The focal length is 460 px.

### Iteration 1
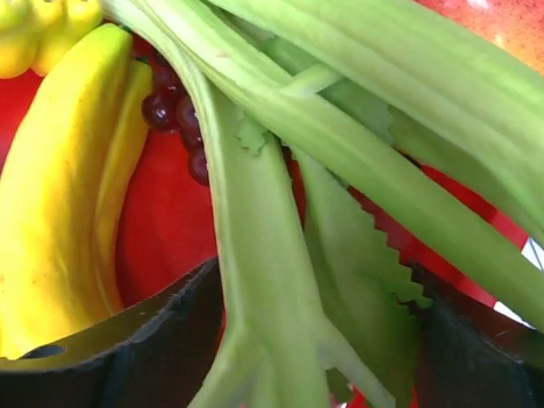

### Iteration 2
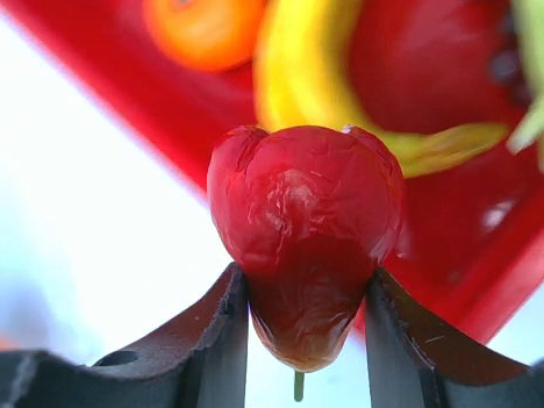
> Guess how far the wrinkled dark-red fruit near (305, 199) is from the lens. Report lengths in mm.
106 millimeters
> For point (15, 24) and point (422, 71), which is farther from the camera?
Point (15, 24)
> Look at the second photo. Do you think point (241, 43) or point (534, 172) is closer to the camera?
Point (534, 172)
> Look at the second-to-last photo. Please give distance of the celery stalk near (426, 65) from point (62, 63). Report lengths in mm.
150 millimeters
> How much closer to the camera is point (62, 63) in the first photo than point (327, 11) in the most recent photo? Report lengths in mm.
43 millimeters
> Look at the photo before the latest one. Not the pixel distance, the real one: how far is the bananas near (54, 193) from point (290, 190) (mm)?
111 millimeters
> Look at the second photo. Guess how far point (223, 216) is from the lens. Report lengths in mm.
120 millimeters
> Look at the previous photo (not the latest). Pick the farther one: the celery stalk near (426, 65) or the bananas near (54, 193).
The bananas
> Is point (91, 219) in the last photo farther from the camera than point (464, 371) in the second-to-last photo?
Yep
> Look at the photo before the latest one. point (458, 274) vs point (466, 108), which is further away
Point (458, 274)
